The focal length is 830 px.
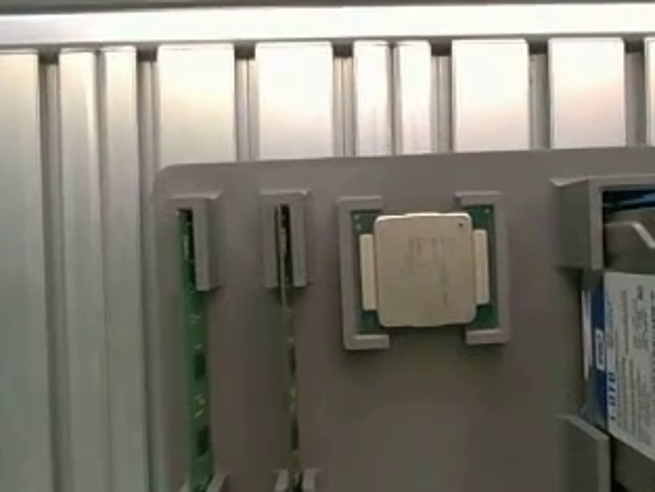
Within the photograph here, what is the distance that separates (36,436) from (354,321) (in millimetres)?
140

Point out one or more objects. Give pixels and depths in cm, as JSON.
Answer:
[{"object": "gray holder", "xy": [356, 449], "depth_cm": 32.8}, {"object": "ram", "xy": [291, 363], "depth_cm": 32.4}, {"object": "processor", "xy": [425, 269], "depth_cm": 31.6}]

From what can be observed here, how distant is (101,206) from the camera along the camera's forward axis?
337 mm

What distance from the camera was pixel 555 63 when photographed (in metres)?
0.338

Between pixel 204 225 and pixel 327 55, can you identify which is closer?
pixel 204 225

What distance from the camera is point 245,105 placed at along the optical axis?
341 mm

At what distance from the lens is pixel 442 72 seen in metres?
0.342

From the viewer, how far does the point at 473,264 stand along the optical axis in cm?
31.6

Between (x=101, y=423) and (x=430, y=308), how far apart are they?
5.61 inches

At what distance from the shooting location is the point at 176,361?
13.13 inches

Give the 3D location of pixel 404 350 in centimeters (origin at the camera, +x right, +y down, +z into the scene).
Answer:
(3.1, 4.2, 32.8)

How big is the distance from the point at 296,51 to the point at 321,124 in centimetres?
3.2

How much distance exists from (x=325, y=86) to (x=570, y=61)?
101mm

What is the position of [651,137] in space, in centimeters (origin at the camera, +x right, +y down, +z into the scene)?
(13.3, -4.5, 33.8)

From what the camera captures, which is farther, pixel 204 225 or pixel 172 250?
pixel 172 250

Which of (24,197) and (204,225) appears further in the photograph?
(24,197)

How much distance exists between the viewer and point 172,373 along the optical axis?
0.334 m

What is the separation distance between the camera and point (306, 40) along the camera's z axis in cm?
33.9
